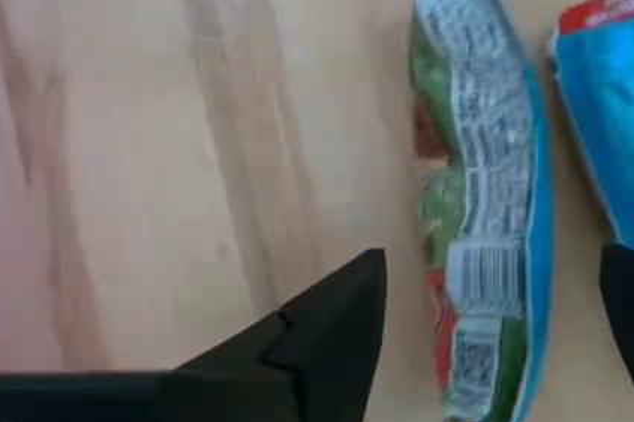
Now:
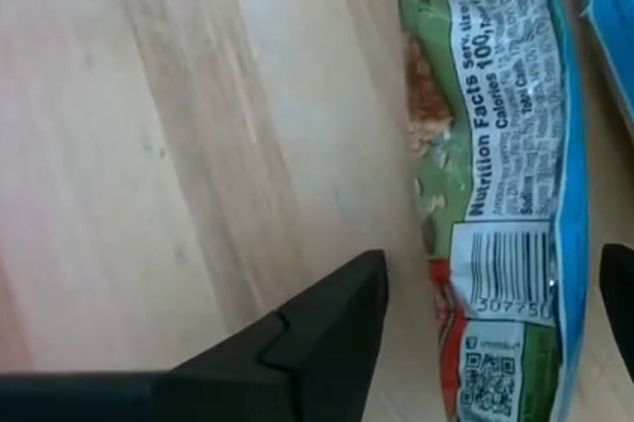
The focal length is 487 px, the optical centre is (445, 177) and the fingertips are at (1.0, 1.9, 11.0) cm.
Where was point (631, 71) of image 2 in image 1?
[588, 125]
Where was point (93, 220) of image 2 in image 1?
[155, 220]
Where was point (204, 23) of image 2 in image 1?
[253, 66]
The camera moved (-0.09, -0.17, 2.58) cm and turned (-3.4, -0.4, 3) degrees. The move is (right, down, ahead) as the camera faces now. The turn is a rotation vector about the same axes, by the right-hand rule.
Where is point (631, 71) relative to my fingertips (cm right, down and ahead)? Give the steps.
Same point in image 1: (588, 125)
Lens distortion: small
Without the rotation = (588, 125) rotated by (3.4, 0.4, -3) degrees = (589, 88)
Parallax in x = 589 - 631 = -42 px
Pixels from centre = 589 - 445 = 144 px
Depth = (focal length * move right - pixels from centre * move ahead) / parallax = (487 * (-0.09) - 144 * 2.58) / (-42) = (-43.83 - 371.52) / (-42) = -415.35 / (-42) = 9.9 cm
Right of the camera = (x - centre x) * depth / focal length = (631 - 445) * 9.9 / 487 = 3.8 cm
Down from the camera = (y - centre y) * depth / focal length = (71 - 177) * 9.9 / 487 = -2.2 cm
From the fingertips = (right, down, depth) - fingertips = (3.8, -2.2, 9.9) - (1.0, 1.9, 11.0) = (2.8, -4.1, -1.1) cm
Between the fingers? no
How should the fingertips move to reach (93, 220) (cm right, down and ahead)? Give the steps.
Same point in image 1: (155, 220)
Lens distortion: small
Without the rotation = (155, 220) rotated by (3.4, 0.4, -3) degrees = (163, 206)
Parallax in x = 163 - 93 = 70 px
Pixels from centre = 163 - 445 = -282 px
Depth = (focal length * move right - pixels from centre * move ahead) / parallax = (487 * (-0.09) - (-282) * 2.58) / 70 = (-43.83 - (-727.56)) / 70 = 683.73 / 70 = 9.8 cm
Right of the camera = (x - centre x) * depth / focal length = (93 - 445) * 9.8 / 487 = -7.1 cm
Down from the camera = (y - centre y) * depth / focal length = (220 - 177) * 9.8 / 487 = 0.9 cm
From the fingertips = (right, down, depth) - fingertips = (-7.1, 0.9, 9.8) - (1.0, 1.9, 11.0) = (-8.1, -1.0, -1.2) cm
Between the fingers? no
